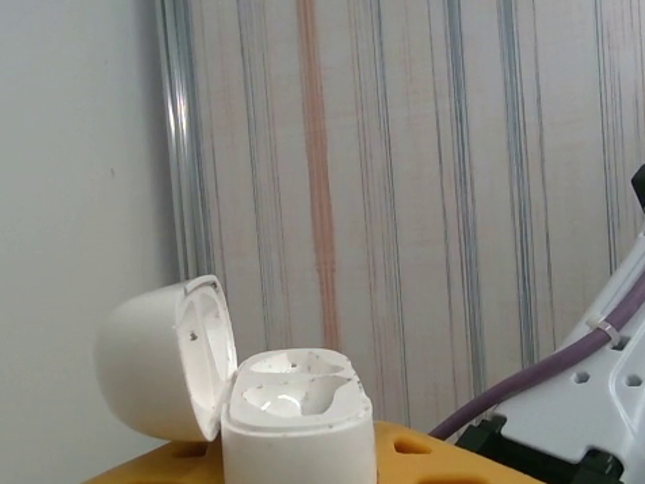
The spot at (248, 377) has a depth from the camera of 7.8 cm.
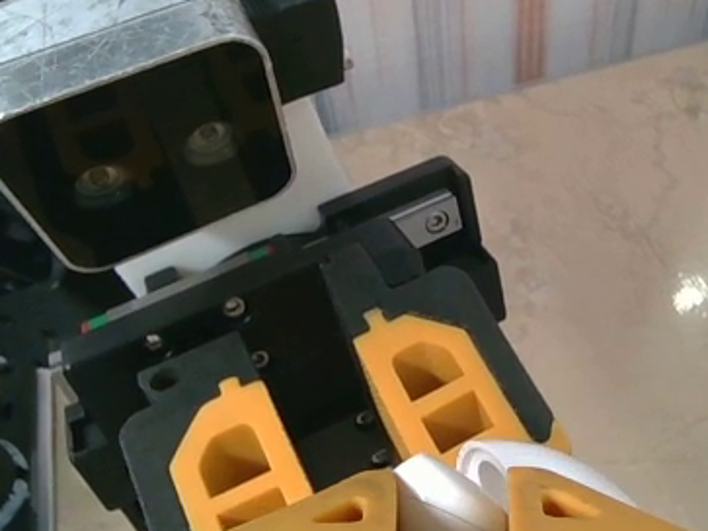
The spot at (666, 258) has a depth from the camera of 56.8 cm.
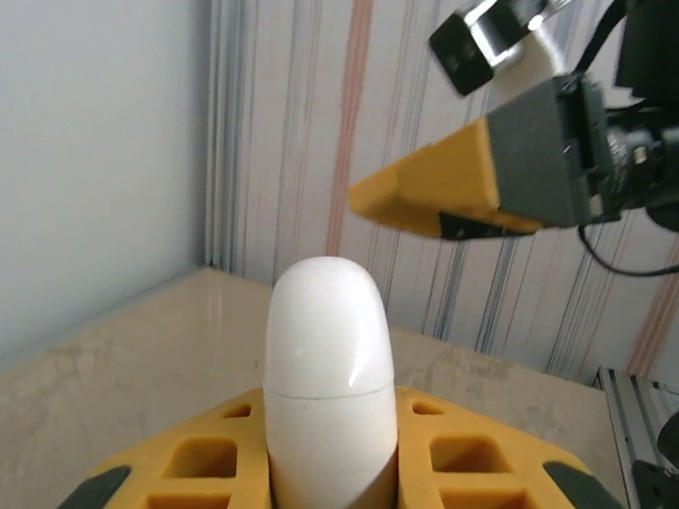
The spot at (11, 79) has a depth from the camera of 56.3 cm.
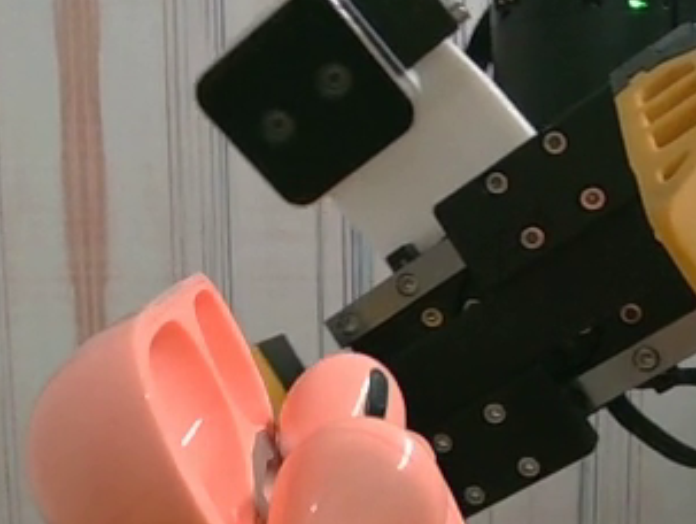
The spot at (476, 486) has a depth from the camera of 21.6 cm.
